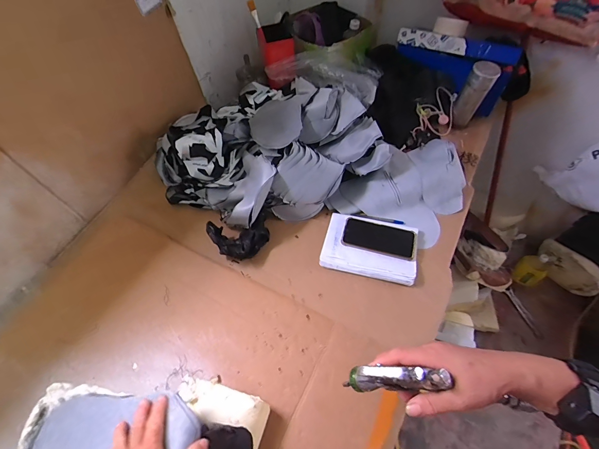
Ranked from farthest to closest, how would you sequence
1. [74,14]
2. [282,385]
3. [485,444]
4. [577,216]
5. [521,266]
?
1. [521,266]
2. [577,216]
3. [485,444]
4. [74,14]
5. [282,385]

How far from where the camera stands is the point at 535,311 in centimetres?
137.1

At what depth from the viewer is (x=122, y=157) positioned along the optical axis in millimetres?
832

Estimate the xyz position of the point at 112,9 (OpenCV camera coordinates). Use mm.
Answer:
(-403, -465, 683)

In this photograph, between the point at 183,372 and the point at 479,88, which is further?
the point at 479,88

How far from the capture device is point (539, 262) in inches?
53.99

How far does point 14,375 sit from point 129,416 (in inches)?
13.88

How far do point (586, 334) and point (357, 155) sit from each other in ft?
3.711

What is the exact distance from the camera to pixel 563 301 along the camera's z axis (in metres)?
1.337

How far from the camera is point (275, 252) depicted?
75.3 centimetres

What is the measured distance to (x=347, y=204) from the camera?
2.630ft

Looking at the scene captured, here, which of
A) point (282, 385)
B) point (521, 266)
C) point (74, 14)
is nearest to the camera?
point (282, 385)

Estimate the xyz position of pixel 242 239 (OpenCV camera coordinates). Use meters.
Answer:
(-0.128, 0.034, 0.708)

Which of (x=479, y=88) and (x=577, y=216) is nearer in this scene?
(x=479, y=88)

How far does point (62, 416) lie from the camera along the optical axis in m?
0.498

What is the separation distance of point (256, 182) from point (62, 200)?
45.6 cm

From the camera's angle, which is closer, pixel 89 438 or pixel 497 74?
pixel 89 438

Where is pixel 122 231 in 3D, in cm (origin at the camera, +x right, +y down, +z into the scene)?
(-44.2, 1.9, 79.1)

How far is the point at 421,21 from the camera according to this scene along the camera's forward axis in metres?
1.207

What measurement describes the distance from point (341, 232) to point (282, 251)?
148 millimetres

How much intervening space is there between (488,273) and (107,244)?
1209mm

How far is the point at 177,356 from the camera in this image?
0.618 meters

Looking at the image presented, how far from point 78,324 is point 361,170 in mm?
734
